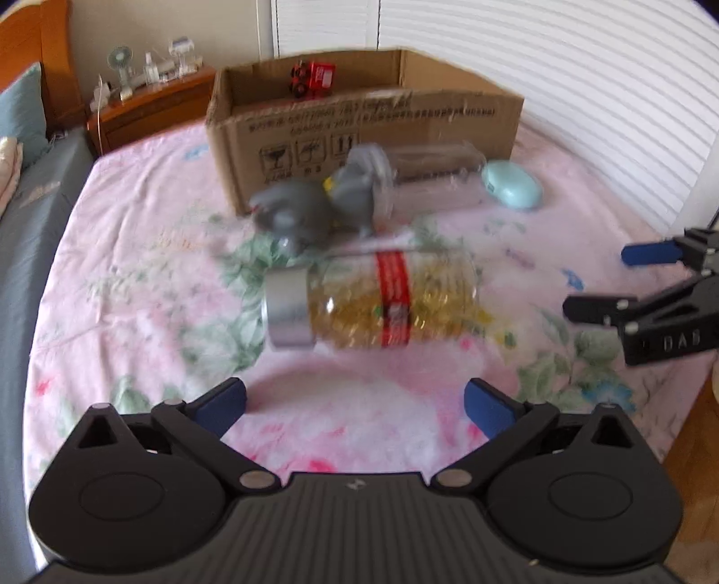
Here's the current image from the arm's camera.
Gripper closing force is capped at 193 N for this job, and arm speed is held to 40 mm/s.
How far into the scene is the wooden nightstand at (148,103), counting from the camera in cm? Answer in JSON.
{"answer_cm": 77}
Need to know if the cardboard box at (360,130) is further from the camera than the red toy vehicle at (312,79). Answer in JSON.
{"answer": false}
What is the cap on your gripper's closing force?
193 N
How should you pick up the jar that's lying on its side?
Grip it gently around its body so it doesn't roll.
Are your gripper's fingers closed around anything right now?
No, they're empty.
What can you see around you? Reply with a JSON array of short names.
["cardboard box", "red toy vehicle", "grey figure", "clear plastic container", "teal rounded object", "jar with a silver lid", "floral tablecloth", "wooden nightstand", "small fan", "black gripper"]
